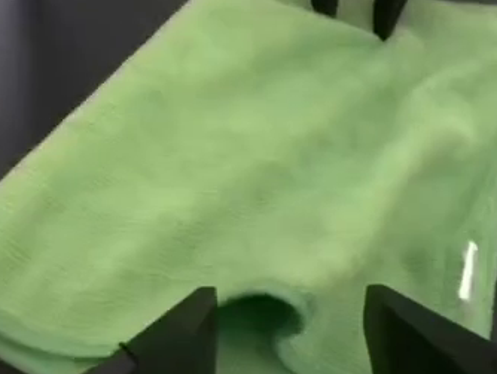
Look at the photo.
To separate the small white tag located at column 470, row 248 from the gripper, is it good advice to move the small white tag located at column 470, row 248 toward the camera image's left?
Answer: no
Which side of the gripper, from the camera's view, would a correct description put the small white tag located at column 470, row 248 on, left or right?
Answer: right
